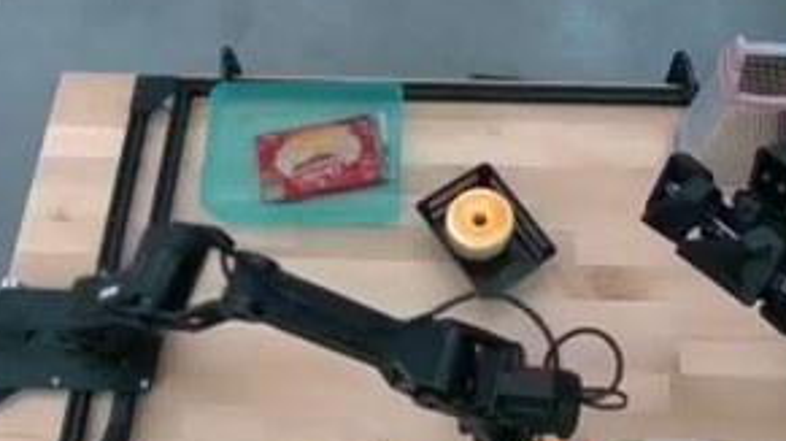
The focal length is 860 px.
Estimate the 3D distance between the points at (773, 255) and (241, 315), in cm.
41.5
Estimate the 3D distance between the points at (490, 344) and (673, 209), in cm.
22.1
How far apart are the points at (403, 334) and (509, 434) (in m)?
0.19
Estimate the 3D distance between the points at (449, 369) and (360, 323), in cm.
8.8
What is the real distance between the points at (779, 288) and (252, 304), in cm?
41.2
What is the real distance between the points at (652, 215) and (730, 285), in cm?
7.9
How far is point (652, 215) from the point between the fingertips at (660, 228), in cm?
2.5
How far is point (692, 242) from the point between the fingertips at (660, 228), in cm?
2.9
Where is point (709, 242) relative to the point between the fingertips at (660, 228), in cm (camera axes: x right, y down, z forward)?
3.3, 1.0, -1.4
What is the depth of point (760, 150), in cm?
68.2
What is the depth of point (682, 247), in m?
0.63
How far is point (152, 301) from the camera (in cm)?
70.2
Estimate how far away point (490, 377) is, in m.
0.78
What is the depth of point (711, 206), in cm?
72.7
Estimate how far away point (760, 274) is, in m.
0.65
